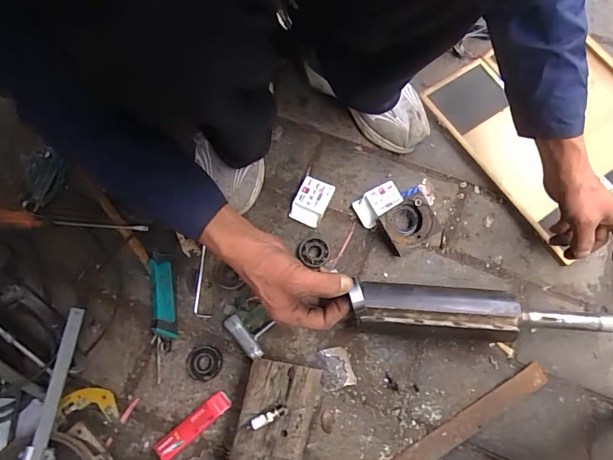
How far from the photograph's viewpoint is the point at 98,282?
608 mm

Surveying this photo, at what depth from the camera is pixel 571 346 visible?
1.809 ft

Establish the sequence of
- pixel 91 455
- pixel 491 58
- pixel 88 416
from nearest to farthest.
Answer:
pixel 91 455, pixel 88 416, pixel 491 58

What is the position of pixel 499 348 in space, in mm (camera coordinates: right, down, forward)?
(284, 174, 554)

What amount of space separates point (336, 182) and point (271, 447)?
0.39 meters

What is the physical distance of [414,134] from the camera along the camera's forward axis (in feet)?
2.03

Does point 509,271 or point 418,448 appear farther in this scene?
point 509,271

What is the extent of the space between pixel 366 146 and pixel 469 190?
0.615ft

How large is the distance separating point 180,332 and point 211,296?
2.61 inches

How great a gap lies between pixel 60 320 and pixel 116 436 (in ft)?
0.61

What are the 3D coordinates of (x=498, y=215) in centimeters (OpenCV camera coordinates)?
(31.4, -2.4, 61.5)

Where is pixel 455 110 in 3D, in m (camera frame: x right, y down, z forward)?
(0.283, -0.227, 0.721)

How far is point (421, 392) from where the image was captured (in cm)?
53.4

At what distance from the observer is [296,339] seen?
0.57 metres

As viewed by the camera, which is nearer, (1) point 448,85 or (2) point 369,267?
(2) point 369,267

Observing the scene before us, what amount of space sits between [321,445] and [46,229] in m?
0.53

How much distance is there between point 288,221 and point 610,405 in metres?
0.54

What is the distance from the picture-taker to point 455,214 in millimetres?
619

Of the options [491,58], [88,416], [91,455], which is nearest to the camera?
[91,455]

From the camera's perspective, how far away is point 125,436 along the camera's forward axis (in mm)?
548

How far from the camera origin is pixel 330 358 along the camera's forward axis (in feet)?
1.79

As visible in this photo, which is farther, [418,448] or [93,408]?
[93,408]

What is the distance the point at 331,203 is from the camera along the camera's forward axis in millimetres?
629
